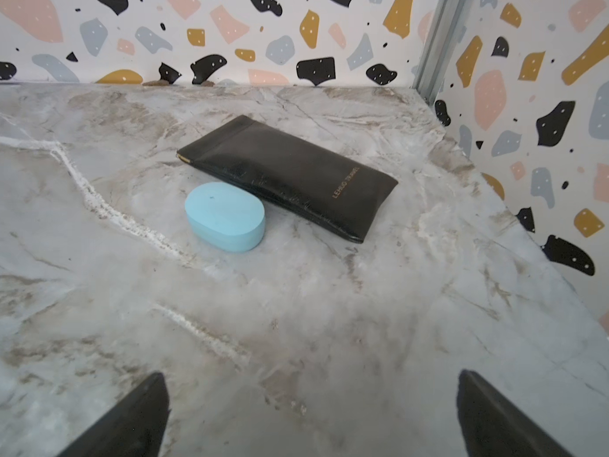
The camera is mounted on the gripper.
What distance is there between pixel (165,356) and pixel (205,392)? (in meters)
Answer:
0.030 m
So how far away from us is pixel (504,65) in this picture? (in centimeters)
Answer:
32.5 cm
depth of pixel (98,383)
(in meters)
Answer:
0.162 m
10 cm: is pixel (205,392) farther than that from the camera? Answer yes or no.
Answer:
Yes
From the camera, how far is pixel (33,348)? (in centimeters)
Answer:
17.1 cm
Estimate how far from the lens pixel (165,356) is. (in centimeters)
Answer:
17.2 cm
